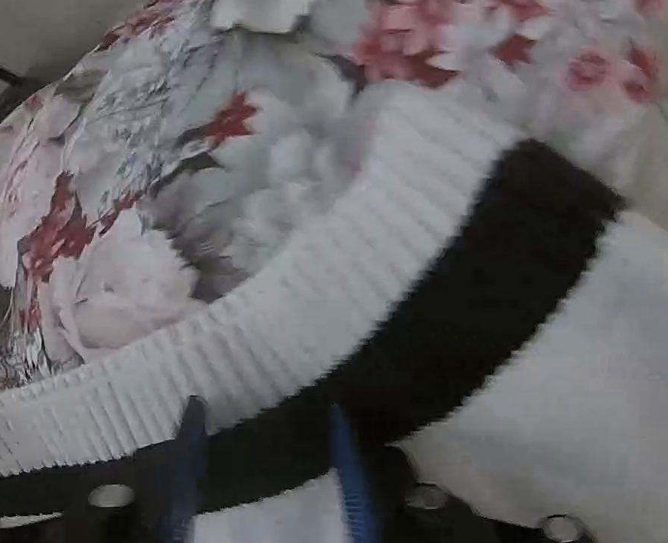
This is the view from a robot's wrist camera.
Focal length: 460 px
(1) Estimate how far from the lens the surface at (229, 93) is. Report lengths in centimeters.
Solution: 13.4
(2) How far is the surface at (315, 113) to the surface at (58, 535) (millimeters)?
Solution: 117
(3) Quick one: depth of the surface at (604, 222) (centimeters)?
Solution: 8.5
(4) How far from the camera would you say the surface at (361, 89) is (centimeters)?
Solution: 12.0
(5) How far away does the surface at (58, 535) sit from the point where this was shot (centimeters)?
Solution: 5.7
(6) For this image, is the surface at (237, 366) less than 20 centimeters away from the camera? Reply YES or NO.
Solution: YES.
